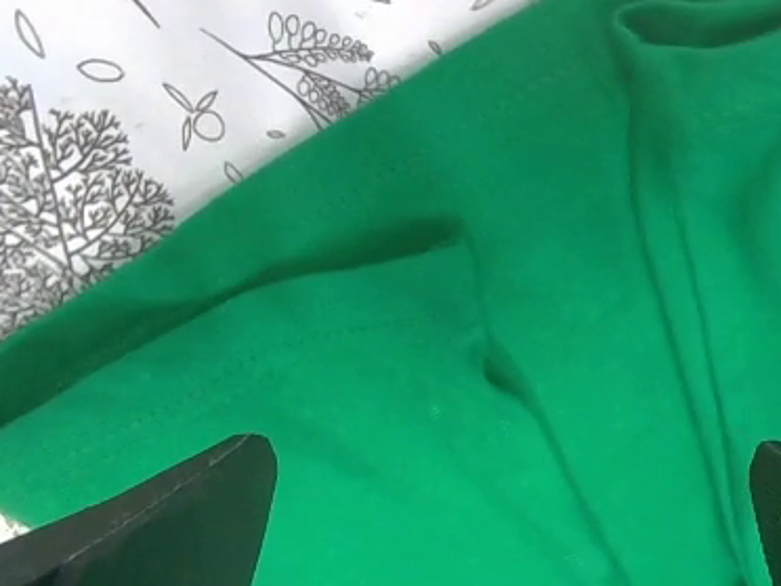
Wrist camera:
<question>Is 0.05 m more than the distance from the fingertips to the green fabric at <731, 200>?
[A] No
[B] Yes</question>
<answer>A</answer>
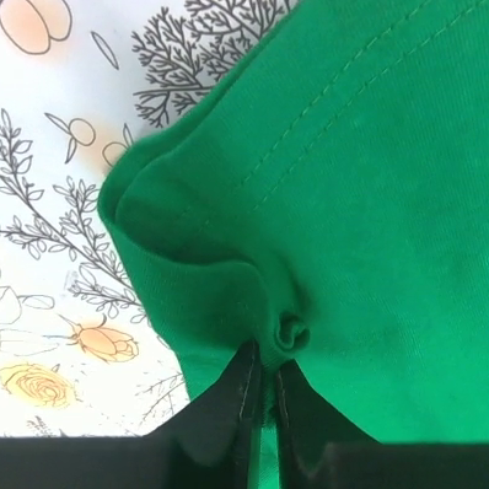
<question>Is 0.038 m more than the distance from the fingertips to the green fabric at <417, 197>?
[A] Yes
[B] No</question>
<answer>B</answer>
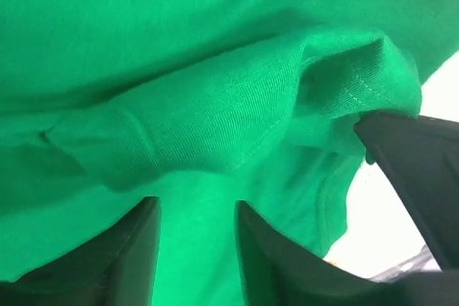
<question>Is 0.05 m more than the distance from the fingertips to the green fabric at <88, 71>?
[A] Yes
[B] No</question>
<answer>B</answer>
